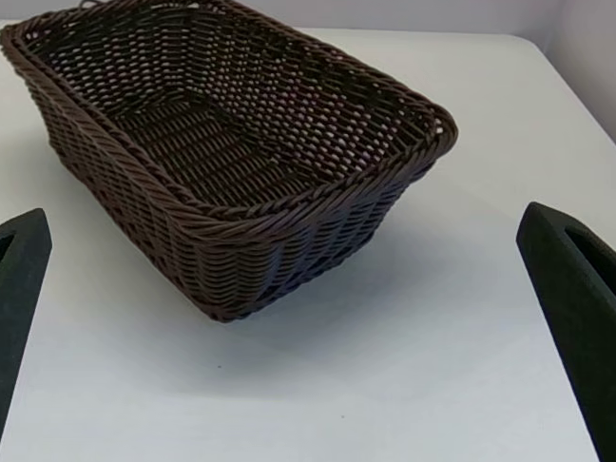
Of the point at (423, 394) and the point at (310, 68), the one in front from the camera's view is the point at (423, 394).
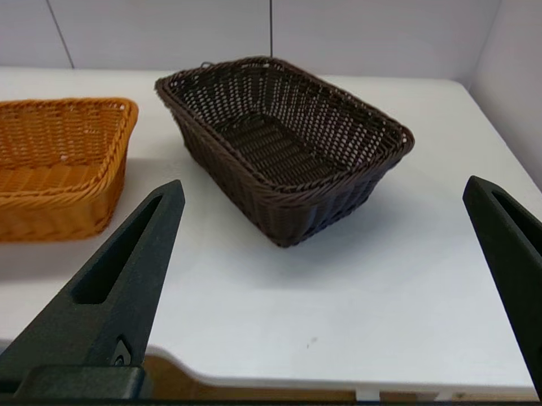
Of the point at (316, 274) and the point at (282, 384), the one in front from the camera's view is the point at (282, 384).
